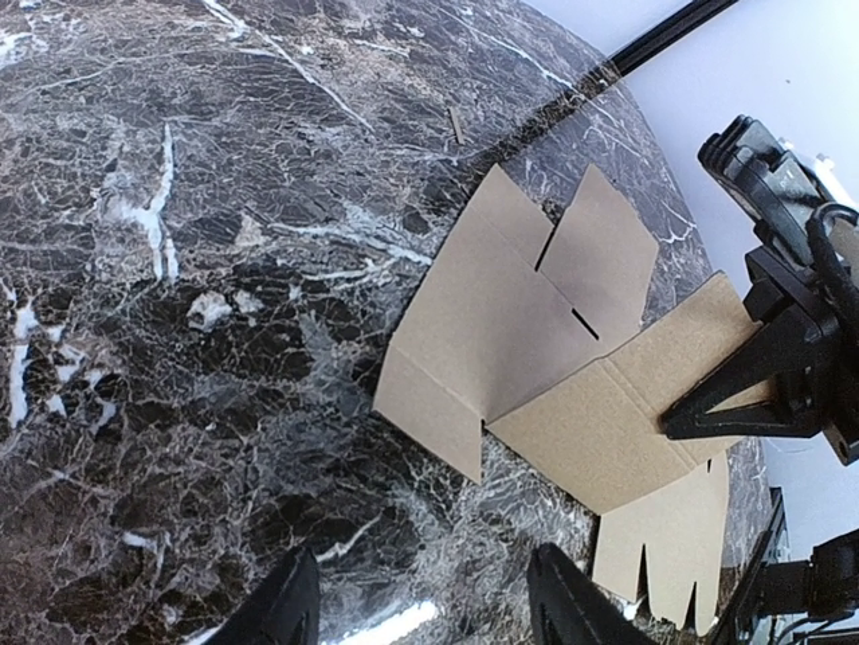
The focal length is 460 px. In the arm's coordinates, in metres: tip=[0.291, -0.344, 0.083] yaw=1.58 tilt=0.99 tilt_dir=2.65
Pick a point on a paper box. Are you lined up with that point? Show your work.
Paper box: pixel (517, 341)
Where the gripper would land, going straight down: (308, 546)
Offset right in the picture ≈ 0.108 m
Offset up in the picture ≈ 0.099 m
Picture right, in the arm's axes = (cos(yaw), sin(yaw)) = (cos(1.58), sin(1.58)) = (-0.009, 1.000)
Picture up, in the arm's axes = (-sin(yaw), cos(yaw)) = (-1.000, -0.009)
Move = offset right × picture right + offset up × picture up = 0.108 × (-0.009, 1.000) + 0.099 × (-1.000, -0.009) = (-0.100, 0.107) m
New position = tip + move = (0.291, -0.344) + (-0.100, 0.107) = (0.191, -0.237) m
Length of the move = √((-0.100)² + 0.107²) = 0.146 m
Lined up (within 0.02 m)? 0.146 ≥ 0.02, so no
